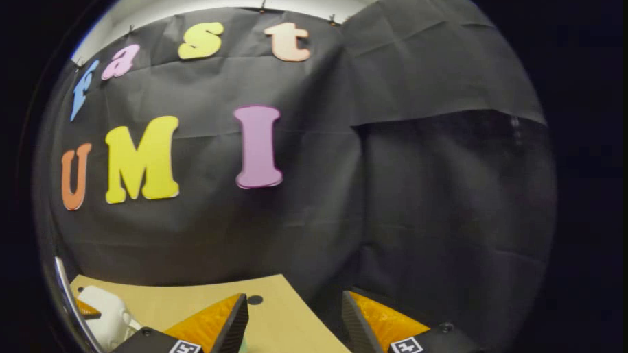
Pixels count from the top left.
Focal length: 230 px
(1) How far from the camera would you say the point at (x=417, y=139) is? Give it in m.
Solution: about 0.767 metres
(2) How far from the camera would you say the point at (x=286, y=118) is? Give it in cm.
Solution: about 81.2 centimetres
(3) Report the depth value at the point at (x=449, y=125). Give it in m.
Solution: about 0.655 metres
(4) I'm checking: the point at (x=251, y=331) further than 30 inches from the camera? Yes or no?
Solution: no
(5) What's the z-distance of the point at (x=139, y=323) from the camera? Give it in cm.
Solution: about 30.6 centimetres
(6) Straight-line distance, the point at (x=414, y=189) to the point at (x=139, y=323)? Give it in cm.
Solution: about 109.2 centimetres
